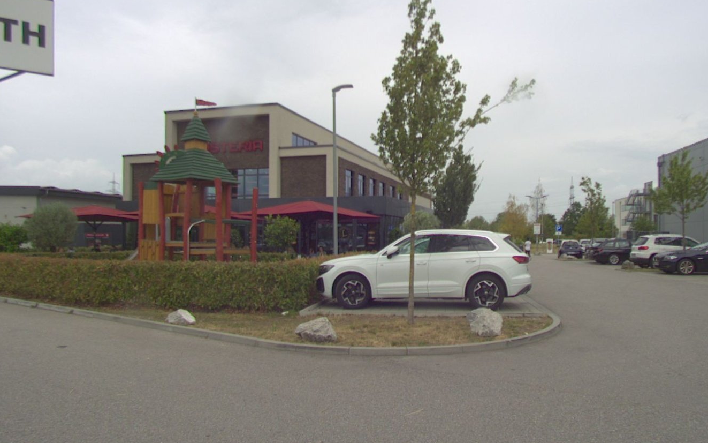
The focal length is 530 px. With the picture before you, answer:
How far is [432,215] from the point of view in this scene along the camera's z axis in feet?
73.7

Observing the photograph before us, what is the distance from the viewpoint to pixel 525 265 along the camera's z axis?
11.0m

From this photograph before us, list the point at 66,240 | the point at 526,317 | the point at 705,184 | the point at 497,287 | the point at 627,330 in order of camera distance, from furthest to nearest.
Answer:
the point at 705,184
the point at 66,240
the point at 497,287
the point at 526,317
the point at 627,330

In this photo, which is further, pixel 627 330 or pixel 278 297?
pixel 278 297

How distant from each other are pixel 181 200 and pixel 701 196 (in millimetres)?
21782

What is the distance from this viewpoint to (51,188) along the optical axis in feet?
144

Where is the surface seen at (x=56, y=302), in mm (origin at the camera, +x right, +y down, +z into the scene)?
(-7206, 1912, 13241)

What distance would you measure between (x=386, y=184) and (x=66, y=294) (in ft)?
99.7

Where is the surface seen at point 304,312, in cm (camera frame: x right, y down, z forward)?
(-100, 178, 1083)

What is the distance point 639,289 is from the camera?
15.3m

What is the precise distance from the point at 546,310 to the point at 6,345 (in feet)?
32.1

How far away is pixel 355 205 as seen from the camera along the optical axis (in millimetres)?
26044

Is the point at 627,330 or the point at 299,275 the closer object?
the point at 627,330

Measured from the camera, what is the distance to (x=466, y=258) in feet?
36.5

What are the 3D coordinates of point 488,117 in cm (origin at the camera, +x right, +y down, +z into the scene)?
(233, -174, 915)

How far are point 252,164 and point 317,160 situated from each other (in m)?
4.27

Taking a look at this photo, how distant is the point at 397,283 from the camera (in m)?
11.4

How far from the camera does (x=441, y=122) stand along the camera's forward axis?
341 inches

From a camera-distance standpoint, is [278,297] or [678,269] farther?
[678,269]

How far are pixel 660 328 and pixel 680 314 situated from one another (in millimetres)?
2020

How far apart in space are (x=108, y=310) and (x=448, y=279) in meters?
7.28

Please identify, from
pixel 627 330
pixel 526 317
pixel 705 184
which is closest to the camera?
pixel 627 330

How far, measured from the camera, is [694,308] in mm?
10804
